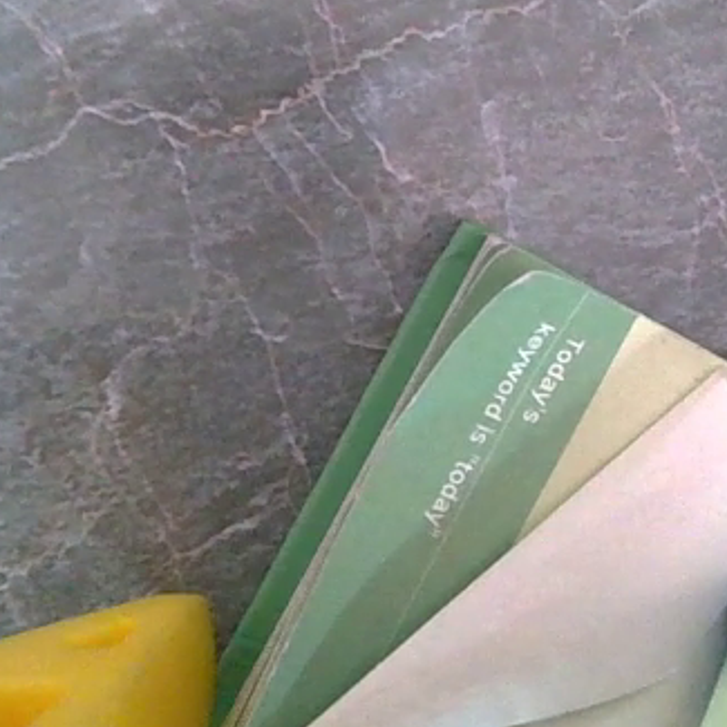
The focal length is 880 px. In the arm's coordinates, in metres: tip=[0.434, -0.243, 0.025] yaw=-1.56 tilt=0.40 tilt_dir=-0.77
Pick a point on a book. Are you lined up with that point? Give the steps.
Book: pixel (491, 622)
Spot straight below the gripper: (467, 614)
Offset right in the image ≈ 0.000 m
Offset up in the image ≈ 0.005 m
Image right, in the arm's axes = (cos(yaw), sin(yaw)) = (cos(-1.56), sin(-1.56)) = (0.011, -1.000)
Image up, in the arm's axes = (-sin(yaw), cos(yaw)) = (1.000, 0.011)
Move = offset right * image right + offset up * image up = 0.000 * (0.011, -1.000) + 0.005 * (1.000, 0.011) = (0.005, 0.000) m
Target = tip + move = (0.434, -0.243) + (0.005, 0.000) = (0.439, -0.243) m
Distance to move = sqrt(0.005^2 + 0.000^2) = 0.005 m
Lined up (within 0.02 m)? 0.005 < 0.02, so yes
